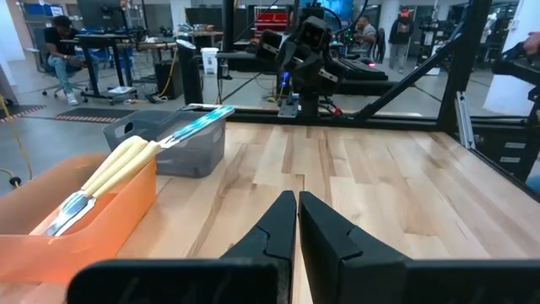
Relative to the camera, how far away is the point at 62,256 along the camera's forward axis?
0.850 ft

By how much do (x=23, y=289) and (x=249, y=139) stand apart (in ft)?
1.516

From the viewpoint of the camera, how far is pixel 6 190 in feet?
6.821

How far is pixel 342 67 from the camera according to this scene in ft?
1.777

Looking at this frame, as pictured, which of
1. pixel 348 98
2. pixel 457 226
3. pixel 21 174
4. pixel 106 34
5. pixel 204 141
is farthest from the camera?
pixel 106 34

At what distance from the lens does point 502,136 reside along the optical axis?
69.6cm

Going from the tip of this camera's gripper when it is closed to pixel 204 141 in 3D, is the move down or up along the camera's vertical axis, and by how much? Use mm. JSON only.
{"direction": "up", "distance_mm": 42}

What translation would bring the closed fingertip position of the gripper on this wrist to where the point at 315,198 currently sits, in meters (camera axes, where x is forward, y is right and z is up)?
(-0.011, 0.005, 0.003)

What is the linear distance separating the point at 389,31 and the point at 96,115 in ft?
15.376

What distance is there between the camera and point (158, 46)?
176.81 inches

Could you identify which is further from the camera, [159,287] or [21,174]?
[21,174]

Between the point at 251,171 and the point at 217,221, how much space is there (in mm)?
154

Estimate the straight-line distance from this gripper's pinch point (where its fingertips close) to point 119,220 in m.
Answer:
0.278

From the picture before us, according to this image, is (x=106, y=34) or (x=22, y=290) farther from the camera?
(x=106, y=34)

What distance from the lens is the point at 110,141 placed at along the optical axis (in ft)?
1.560

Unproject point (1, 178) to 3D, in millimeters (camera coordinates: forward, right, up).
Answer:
(2239, -2241, -198)

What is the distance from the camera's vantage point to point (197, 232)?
1.156 feet

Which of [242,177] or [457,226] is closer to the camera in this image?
[457,226]

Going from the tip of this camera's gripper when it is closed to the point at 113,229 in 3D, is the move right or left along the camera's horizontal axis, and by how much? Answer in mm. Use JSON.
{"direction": "left", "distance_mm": 185}

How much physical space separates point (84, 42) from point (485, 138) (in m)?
5.089

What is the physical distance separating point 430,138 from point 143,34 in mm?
5131

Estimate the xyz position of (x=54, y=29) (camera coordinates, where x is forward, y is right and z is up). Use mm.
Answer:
(3978, -3206, 1846)

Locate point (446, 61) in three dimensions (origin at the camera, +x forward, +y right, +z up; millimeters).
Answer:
(709, 457, 245)

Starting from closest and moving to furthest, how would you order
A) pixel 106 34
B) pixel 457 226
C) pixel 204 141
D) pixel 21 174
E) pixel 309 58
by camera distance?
pixel 457 226 < pixel 204 141 < pixel 309 58 < pixel 21 174 < pixel 106 34

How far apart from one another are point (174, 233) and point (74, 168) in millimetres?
195

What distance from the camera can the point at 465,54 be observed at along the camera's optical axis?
63.9 centimetres

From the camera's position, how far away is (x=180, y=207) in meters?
0.403
